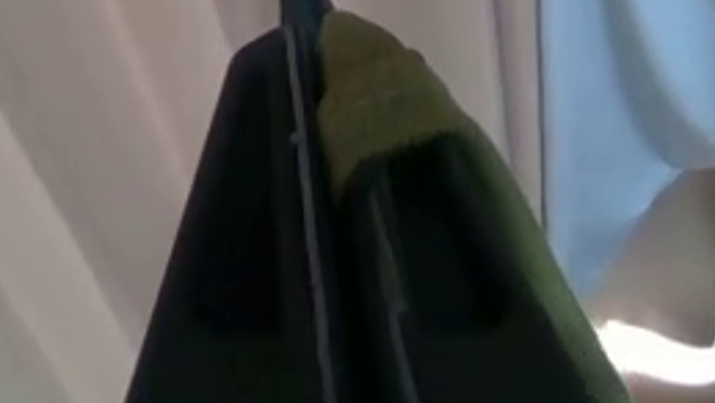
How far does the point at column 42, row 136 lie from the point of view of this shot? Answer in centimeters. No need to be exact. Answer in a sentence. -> From the lens, the point at column 42, row 136 is about 71 cm away.
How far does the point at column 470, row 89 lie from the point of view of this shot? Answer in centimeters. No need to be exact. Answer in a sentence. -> From the lens, the point at column 470, row 89 is about 78 cm away.
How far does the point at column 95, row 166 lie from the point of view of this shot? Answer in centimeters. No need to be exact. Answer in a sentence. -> From the lens, the point at column 95, row 166 is about 77 cm away.
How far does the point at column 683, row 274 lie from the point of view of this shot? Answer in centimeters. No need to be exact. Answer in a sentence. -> From the lens, the point at column 683, row 274 is about 116 cm away.
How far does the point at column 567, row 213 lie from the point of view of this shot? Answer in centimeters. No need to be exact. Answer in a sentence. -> From the lens, the point at column 567, row 213 is about 91 cm away.
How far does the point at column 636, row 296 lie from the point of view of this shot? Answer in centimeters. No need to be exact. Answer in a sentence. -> From the lens, the point at column 636, row 296 is about 117 cm away.
